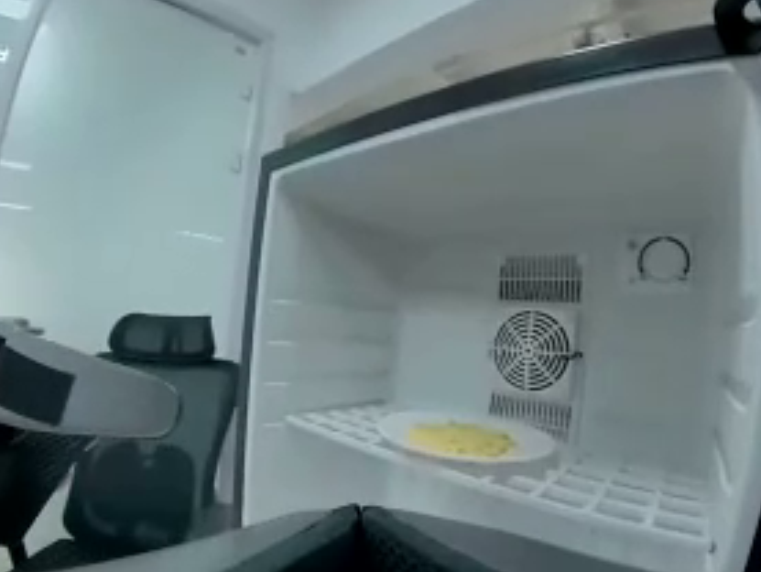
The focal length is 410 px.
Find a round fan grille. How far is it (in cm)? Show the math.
Position in the image: (534, 350)
Opposite edges: (493, 350), (572, 350)
Apparent size = 572 − 493 = 79 px
True size ≈ 8.0 cm
Distance = focal length × true size ÷ apparent size = 410 × 8.0 ÷ 79 = 41.5 cm
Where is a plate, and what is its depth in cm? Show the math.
Position in the image: (534, 444)
Opposite edges: (379, 434), (555, 445)
Apparent size = √((555 − 379)² + (445 − 434)²) = 176 px
True size ≈ 14.8 cm
Distance = focal length × true size ÷ apparent size = 410 × 14.8 ÷ 176 = 34.5 cm
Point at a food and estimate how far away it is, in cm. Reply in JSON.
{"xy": [440, 438], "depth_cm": 32.7}
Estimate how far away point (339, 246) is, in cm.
43.9
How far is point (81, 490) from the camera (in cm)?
100.9
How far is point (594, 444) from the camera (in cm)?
35.3
